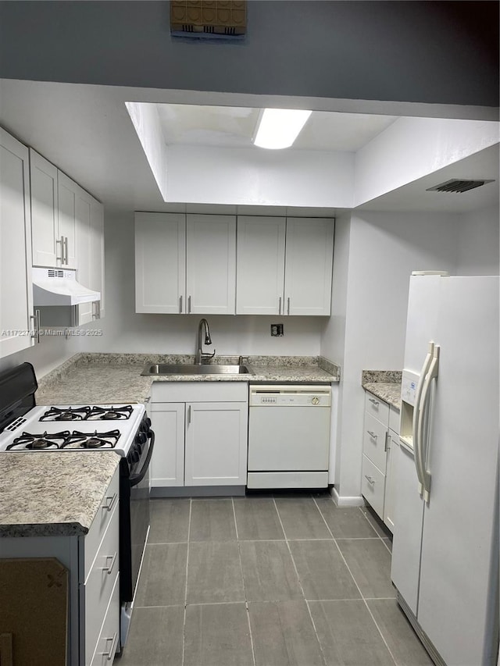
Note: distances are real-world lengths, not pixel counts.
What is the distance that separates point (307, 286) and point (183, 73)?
100 inches

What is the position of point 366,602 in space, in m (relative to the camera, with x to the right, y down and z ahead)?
(0.61, 1.41, 2.36)

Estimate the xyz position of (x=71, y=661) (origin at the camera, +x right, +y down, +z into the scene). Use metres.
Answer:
(-0.54, 0.99, 1.36)

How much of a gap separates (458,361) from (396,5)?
4.11 ft

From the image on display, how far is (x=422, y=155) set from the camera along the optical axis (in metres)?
2.25

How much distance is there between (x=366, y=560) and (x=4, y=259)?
8.32 feet

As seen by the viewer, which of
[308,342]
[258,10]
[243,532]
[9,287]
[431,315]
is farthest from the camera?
[308,342]

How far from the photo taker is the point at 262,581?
8.24 ft

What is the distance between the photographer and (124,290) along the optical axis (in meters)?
3.87

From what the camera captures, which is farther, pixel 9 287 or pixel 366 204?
pixel 366 204

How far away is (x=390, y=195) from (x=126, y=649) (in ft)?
9.03

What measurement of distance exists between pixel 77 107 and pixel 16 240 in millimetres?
582

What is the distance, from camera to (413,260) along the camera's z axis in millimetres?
3346

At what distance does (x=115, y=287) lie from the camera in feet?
12.6

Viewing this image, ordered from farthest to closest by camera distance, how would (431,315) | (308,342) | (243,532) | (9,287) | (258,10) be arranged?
1. (308,342)
2. (243,532)
3. (431,315)
4. (9,287)
5. (258,10)

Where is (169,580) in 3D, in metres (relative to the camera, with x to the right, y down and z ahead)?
(-0.44, 1.37, 2.50)

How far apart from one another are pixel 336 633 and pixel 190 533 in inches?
45.8

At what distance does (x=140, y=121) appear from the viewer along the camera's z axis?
1834mm

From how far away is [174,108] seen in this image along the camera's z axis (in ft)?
7.93

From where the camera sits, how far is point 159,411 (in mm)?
3395

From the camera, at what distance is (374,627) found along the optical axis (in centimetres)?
219

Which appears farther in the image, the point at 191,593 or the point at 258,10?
the point at 191,593

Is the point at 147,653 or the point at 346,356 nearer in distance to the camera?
the point at 147,653
